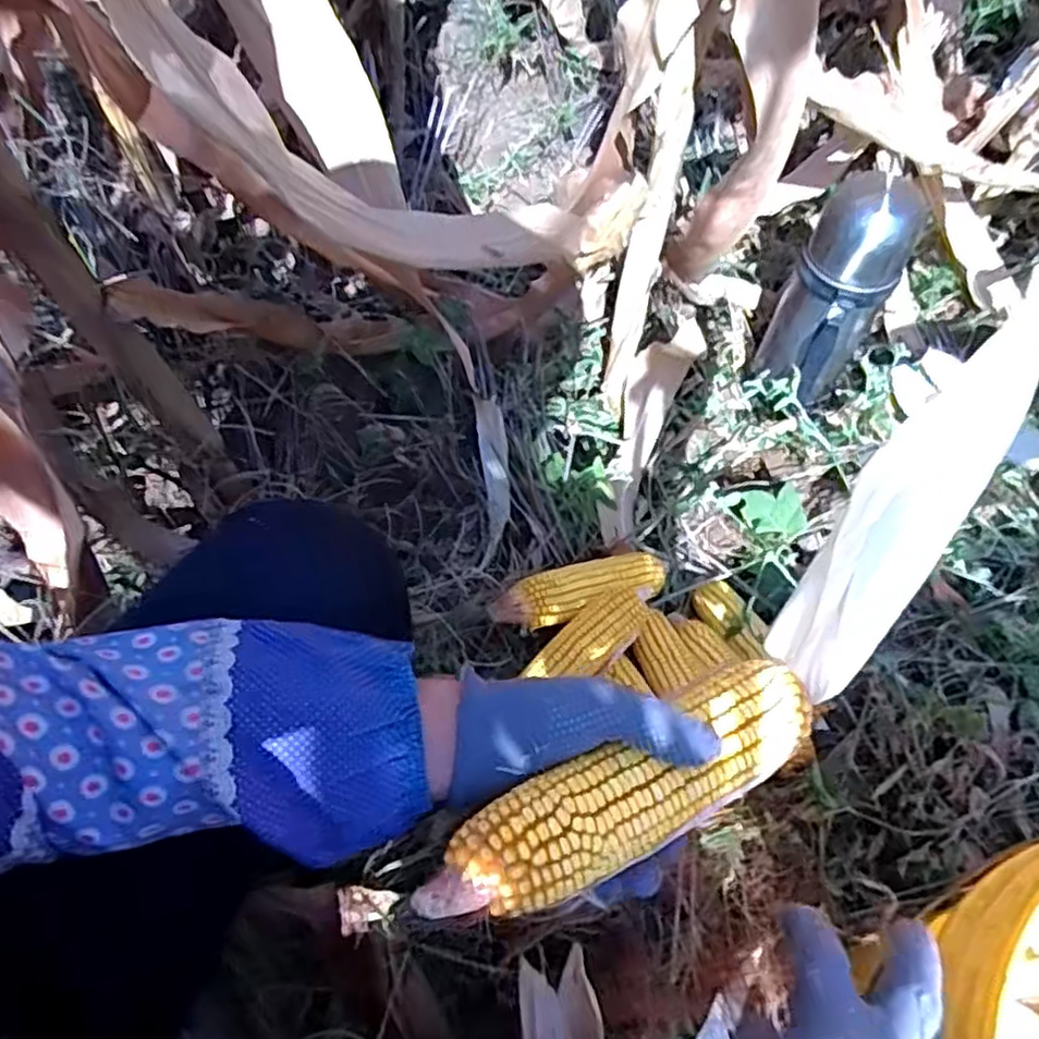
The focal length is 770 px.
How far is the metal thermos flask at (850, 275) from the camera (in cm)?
77.7
